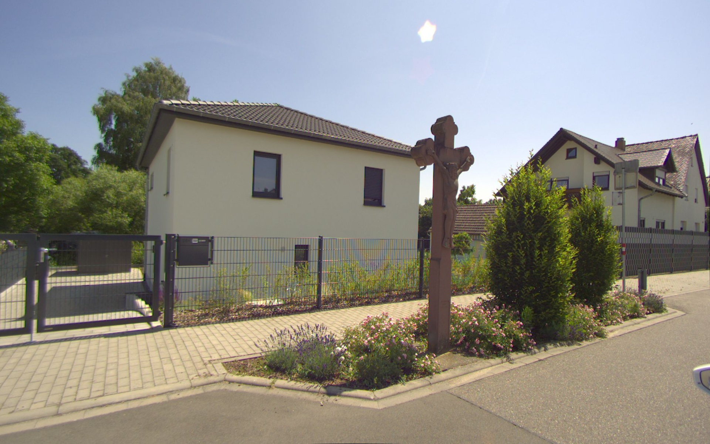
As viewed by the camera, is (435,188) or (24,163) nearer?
(435,188)

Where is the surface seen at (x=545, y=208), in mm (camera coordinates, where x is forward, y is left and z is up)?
(5800, -2990, 242)

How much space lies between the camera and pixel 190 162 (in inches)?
402

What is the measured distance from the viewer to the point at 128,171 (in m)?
31.2

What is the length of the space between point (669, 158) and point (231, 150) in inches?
1293

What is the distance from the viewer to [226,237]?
1079cm

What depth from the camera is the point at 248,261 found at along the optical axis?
1113cm

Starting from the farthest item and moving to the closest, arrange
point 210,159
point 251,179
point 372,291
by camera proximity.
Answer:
point 251,179, point 210,159, point 372,291

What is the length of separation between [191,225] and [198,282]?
156 cm

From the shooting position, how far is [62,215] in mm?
28396

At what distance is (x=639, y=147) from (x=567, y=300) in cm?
3168

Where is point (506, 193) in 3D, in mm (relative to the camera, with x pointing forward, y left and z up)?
(6265, -2555, 517)

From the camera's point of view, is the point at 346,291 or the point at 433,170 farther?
the point at 346,291

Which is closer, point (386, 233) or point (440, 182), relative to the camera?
point (440, 182)

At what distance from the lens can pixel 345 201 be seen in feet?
42.8

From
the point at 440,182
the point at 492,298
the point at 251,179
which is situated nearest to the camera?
the point at 440,182

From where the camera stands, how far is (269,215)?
37.7 feet

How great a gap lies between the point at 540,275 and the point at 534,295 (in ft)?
1.08

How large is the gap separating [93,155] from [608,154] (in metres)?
48.3

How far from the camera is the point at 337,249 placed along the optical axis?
12854mm

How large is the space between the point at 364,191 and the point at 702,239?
1867 cm

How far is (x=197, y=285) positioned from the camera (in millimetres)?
10452

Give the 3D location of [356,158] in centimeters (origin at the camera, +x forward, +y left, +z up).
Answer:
(1326, 5, 231)
